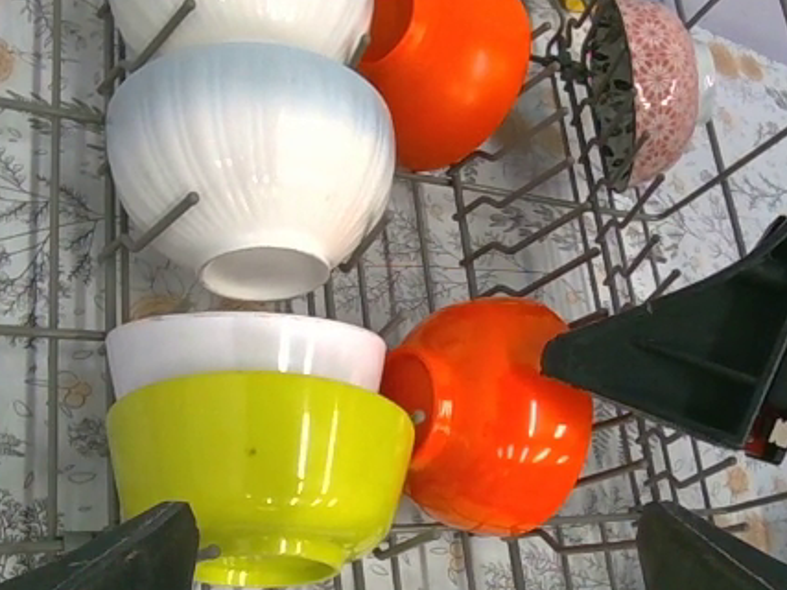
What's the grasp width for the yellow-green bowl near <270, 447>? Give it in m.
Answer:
0.096 m
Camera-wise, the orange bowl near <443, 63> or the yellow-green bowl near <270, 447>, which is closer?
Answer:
The yellow-green bowl
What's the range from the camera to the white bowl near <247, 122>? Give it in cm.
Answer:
27.7 cm
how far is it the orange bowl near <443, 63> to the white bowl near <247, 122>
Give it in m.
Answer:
0.147 m
